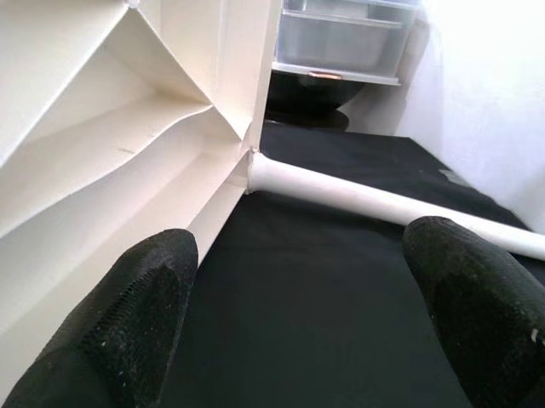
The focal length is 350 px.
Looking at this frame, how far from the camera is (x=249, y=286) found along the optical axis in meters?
0.276

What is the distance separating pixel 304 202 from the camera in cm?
40.6

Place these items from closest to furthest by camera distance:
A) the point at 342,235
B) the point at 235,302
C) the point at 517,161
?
the point at 235,302
the point at 342,235
the point at 517,161

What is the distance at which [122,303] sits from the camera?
63 mm

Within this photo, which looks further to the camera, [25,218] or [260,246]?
[260,246]

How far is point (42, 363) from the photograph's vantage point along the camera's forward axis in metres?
0.056

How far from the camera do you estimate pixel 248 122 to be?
1.044 ft

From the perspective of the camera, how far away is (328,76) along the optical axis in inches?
26.71

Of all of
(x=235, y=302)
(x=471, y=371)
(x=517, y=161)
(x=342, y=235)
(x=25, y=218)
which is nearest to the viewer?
(x=471, y=371)

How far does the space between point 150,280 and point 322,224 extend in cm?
31.3

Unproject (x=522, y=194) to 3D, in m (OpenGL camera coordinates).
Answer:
(0.357, 0.011, -0.493)

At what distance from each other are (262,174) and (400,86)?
561mm

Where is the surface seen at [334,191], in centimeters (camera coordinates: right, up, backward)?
(6.5, 1.0, -36.8)

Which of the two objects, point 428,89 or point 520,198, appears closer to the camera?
point 520,198

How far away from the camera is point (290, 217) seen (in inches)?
14.80

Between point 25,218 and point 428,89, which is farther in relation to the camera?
point 428,89

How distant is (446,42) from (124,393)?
765mm

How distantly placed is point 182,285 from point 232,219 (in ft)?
0.873

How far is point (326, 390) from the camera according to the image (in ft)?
0.688

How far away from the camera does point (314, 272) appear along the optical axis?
0.302m

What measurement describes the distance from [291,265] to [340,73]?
0.505 metres

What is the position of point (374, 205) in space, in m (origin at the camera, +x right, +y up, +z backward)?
(0.108, -0.004, -0.368)

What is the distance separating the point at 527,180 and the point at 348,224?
0.303 metres
